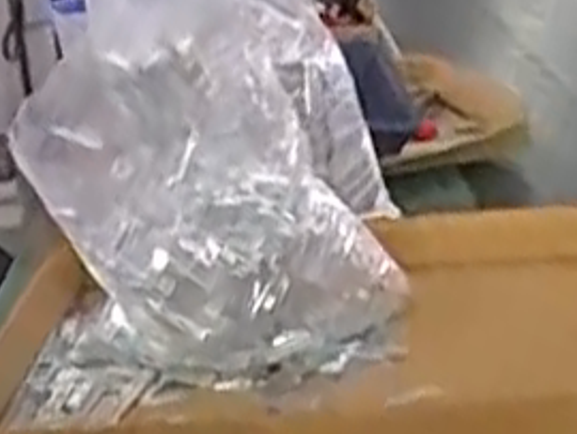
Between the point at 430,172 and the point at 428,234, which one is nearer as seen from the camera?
the point at 428,234

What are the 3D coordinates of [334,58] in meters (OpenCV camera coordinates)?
(0.024, -0.083, 0.661)

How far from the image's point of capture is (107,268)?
1.783 ft

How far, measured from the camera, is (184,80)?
0.607 m

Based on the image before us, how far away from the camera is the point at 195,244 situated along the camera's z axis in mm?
536

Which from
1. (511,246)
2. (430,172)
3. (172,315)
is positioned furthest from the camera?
(430,172)

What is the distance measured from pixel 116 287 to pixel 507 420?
181 millimetres

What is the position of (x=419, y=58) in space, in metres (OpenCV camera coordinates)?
(0.104, -0.126, 1.001)

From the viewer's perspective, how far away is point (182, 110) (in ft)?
2.020

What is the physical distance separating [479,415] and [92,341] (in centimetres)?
21.3

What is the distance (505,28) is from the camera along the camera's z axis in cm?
132.6

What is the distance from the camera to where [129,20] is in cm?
61.3

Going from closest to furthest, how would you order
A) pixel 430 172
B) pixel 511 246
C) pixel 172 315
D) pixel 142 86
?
pixel 172 315 → pixel 142 86 → pixel 511 246 → pixel 430 172

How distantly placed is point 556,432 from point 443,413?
0.045 m

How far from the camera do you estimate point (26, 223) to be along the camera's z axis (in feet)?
3.036

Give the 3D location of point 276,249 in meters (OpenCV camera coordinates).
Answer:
(-0.005, 0.014, 0.553)

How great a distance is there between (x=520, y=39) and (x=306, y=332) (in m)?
0.786

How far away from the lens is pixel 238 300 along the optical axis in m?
0.542

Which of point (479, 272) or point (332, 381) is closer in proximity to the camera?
point (332, 381)

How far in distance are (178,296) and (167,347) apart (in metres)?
0.040

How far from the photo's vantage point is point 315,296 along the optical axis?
0.554 m

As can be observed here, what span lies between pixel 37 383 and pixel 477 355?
0.685 feet

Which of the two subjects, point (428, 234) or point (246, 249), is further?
point (428, 234)
